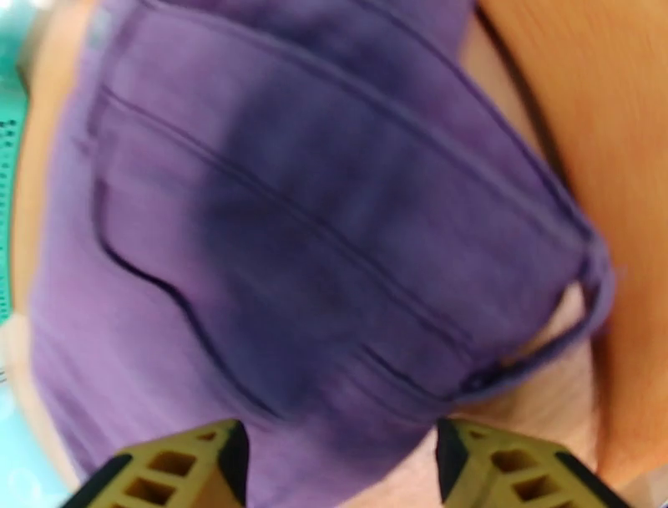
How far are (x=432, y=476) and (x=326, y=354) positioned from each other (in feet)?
0.206

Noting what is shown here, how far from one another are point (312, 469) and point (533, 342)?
8.9 centimetres

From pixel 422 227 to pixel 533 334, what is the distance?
0.042 metres

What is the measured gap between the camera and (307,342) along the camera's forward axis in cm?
9.9

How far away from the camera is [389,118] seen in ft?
0.258

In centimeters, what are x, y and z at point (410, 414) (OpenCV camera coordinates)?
(2.0, 4.5, 9.7)

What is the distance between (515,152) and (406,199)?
0.100 feet

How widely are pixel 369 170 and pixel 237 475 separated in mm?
86

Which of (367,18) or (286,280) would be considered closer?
(367,18)

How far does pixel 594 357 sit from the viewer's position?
3.11 inches

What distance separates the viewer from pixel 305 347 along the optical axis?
0.100 m

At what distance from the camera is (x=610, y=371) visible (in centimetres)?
7.4

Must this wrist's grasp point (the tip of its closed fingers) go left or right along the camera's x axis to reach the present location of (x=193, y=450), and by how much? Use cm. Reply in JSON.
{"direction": "left", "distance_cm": 3.7}

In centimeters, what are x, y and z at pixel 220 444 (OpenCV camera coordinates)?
(-2.9, 4.3, 7.1)

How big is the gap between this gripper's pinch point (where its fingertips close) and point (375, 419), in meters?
0.013

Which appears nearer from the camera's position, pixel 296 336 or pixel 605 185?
pixel 605 185

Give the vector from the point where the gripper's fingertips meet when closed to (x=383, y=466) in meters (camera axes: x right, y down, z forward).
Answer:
(0.012, 0.023, 0.018)

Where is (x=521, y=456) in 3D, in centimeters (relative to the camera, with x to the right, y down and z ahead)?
(4.4, 4.7, 6.7)

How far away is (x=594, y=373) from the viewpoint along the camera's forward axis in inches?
3.14

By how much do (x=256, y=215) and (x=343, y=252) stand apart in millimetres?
25

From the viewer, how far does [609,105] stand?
2.37 inches

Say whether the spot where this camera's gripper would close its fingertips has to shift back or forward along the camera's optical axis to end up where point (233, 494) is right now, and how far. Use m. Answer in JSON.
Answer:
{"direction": "back", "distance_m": 0.019}

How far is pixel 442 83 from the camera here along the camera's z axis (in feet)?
0.245

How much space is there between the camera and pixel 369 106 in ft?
0.258

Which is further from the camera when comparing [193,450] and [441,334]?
[441,334]
